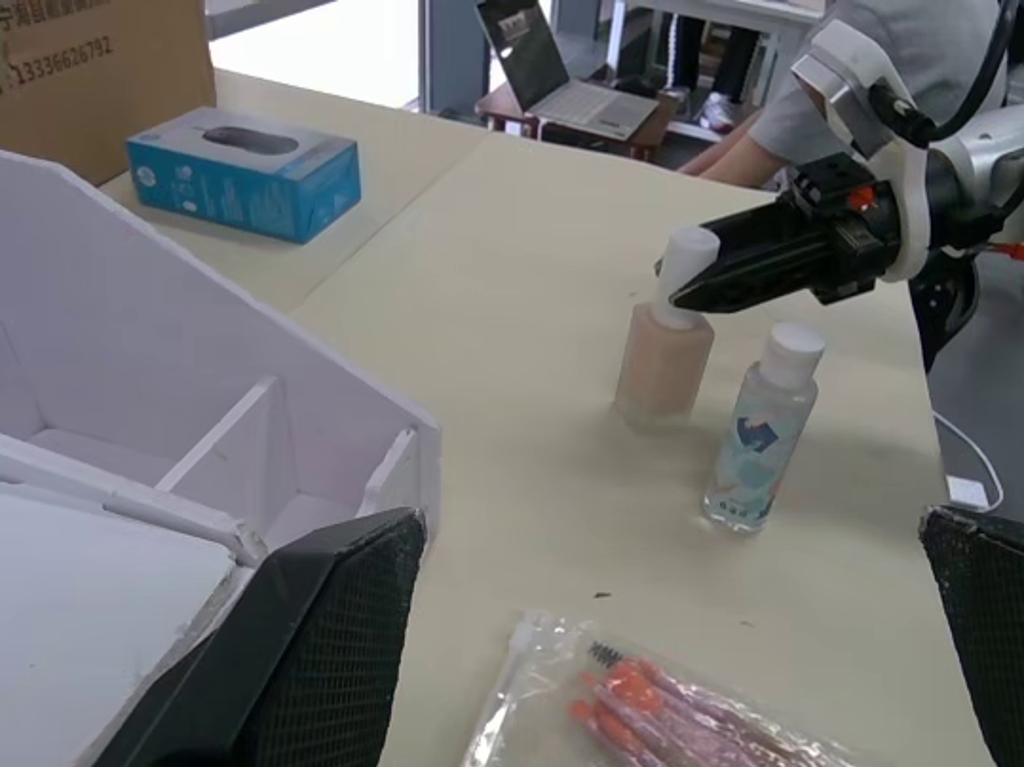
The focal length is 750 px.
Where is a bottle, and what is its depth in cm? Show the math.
Pixel: (662, 342)
Edges: (651, 424), (695, 226)
Size in the image = sqrt((695 - 651)**2 + (424 - 226)**2) = 203 px
Actual size ~ 10.7 cm
Distance = focal length * actual size / size in the image = 750 * 10.7 / 203 = 39.5 cm
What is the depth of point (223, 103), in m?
0.68
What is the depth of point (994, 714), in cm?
8.4
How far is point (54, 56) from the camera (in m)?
0.45
